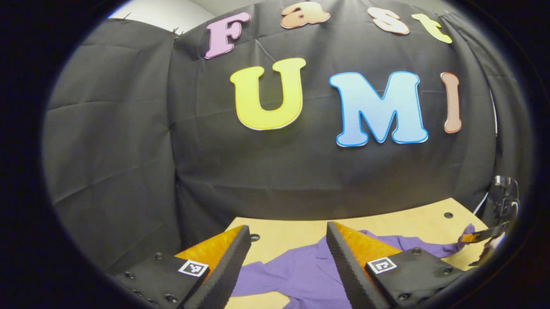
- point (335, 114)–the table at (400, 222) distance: 59.5 centimetres
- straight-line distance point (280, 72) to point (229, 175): 61.1 centimetres
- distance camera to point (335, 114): 60.3 centimetres
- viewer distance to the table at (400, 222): 48.6 centimetres
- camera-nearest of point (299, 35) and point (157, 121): point (299, 35)
